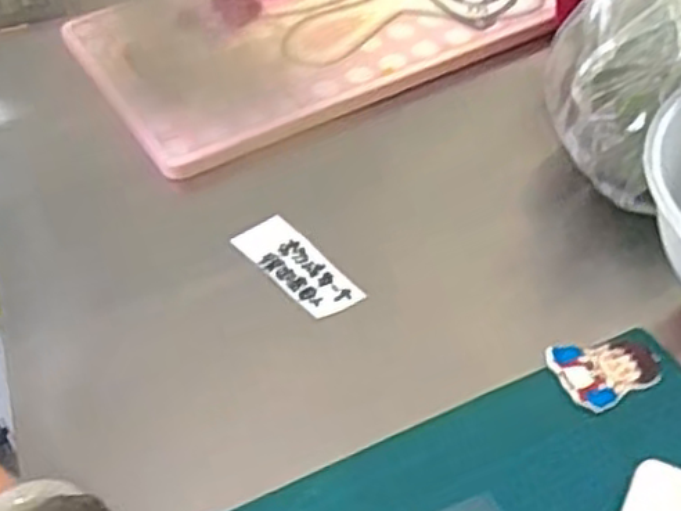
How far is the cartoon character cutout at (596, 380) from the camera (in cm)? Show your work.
Edges: (547, 368), (659, 358)
Real size ≈ 5.5 cm
Size in the image = sqrt((659 - 547)^2 + (368 - 358)^2) = 112 px
Focal length ≈ 870 px
Distance = focal length * real size / size in the image = 870 * 5.5 / 112 = 42.7 cm
